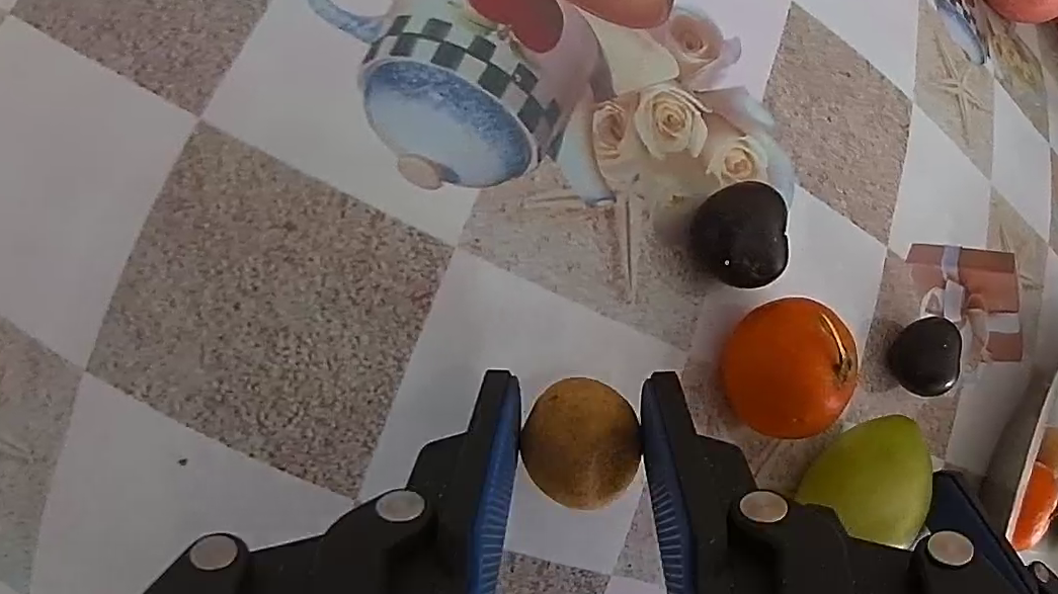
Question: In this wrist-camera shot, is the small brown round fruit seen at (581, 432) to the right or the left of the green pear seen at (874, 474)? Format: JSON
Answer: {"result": "left"}

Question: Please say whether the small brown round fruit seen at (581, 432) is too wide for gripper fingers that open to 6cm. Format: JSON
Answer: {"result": false}

